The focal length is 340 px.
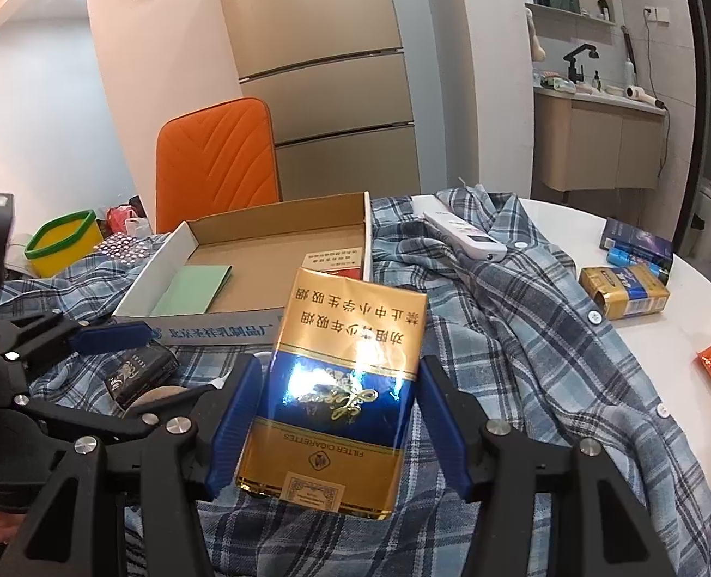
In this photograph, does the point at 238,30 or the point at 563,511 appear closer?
the point at 563,511

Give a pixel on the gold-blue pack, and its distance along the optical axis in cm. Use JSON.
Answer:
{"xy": [352, 314], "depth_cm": 12.1}

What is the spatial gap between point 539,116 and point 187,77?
1585 mm

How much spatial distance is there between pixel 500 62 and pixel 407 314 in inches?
47.16

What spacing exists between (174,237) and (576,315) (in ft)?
1.38

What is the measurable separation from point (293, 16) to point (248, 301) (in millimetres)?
932

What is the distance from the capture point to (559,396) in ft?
0.56

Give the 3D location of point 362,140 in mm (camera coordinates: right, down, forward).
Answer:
(27, -470, 996)

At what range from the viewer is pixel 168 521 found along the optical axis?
4.5cm

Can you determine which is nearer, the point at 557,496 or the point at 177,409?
the point at 557,496

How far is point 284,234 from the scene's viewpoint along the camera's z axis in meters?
0.40

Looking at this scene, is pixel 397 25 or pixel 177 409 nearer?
pixel 177 409

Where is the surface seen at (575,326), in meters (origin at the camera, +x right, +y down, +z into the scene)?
(0.147, 0.027, 0.188)

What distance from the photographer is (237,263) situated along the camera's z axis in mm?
363

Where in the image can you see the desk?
(663, 347)

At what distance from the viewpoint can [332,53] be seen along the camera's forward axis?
2.693 feet

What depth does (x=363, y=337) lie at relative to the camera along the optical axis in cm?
11.8

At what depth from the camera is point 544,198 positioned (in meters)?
1.52

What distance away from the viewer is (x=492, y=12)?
77.1 centimetres
